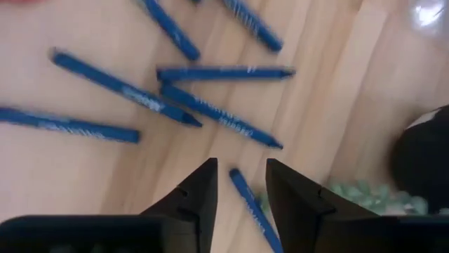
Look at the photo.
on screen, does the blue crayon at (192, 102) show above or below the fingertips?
In the frame, the blue crayon at (192, 102) is above the fingertips.
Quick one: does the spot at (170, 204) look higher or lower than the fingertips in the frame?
In the frame, the spot at (170, 204) appears lower than the fingertips.
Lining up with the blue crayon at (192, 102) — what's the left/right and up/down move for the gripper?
Move 1.1 inches left and 0.9 inches up to align with the blue crayon at (192, 102).
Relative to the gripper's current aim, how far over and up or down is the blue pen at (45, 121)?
4.2 inches left and 0.6 inches up in the gripper's frame.
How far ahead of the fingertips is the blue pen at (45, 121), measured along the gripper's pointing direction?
Still 0.7 inches.
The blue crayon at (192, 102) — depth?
That's 5.4 inches.
